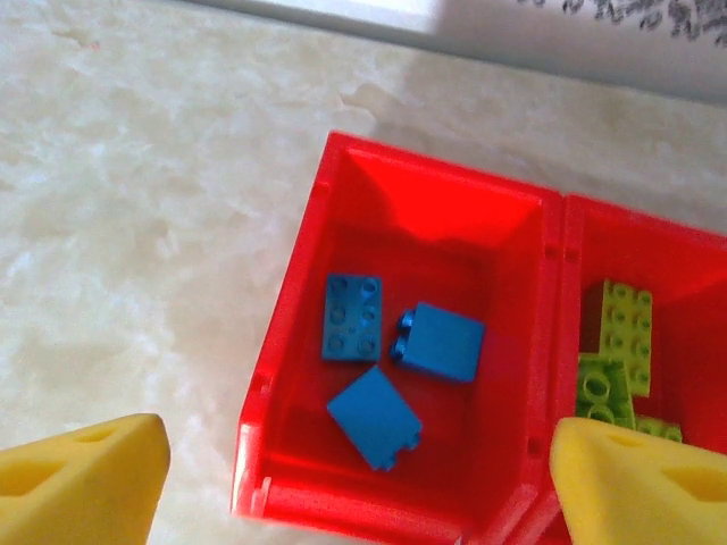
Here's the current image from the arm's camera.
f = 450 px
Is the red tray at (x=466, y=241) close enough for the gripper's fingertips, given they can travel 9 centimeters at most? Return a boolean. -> False
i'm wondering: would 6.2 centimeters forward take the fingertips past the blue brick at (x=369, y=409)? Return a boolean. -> False
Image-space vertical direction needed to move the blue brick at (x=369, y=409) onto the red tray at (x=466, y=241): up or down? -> Up
